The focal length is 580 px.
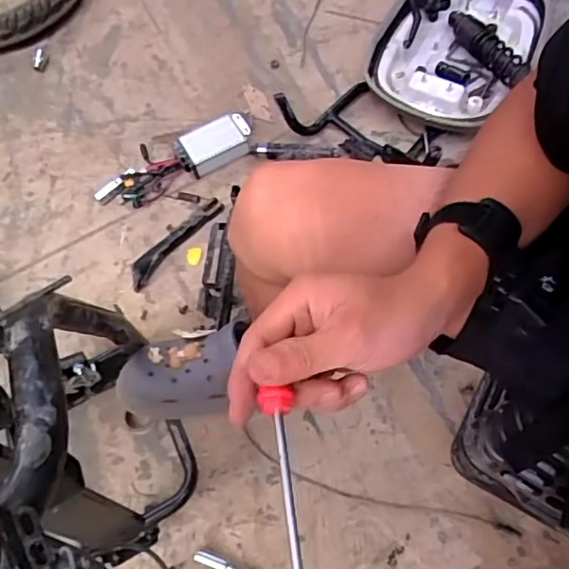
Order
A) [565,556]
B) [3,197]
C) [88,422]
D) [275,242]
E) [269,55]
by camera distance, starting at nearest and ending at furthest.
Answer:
1. [275,242]
2. [565,556]
3. [88,422]
4. [3,197]
5. [269,55]

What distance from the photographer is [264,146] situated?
3.257ft

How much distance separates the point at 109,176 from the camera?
3.359 ft

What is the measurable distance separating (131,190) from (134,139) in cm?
12.4

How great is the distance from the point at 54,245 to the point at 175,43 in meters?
0.474

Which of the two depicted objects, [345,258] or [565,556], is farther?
[565,556]

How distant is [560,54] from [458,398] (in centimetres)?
55.2

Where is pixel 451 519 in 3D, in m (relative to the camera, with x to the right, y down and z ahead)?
(0.221, 0.311, 0.739)

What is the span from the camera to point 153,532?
69.8cm

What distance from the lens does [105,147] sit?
1.055 metres

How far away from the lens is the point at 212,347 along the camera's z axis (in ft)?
2.521

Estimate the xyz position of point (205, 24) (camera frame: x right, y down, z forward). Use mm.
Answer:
(-155, -521, 1183)

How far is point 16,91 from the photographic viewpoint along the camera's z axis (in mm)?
1136

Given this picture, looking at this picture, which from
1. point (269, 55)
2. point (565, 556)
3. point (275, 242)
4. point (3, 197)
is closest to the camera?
point (275, 242)

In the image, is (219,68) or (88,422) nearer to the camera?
(88,422)

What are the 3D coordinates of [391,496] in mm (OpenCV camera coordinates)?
(144, 286, 760)

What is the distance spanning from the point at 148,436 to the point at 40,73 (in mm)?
741

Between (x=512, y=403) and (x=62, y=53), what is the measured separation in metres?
1.049

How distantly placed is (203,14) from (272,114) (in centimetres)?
30.8

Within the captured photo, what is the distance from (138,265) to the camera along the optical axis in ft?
2.988

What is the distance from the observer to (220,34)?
1157mm

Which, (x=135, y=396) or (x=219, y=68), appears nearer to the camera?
(x=135, y=396)

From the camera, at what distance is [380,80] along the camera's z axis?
3.339 ft
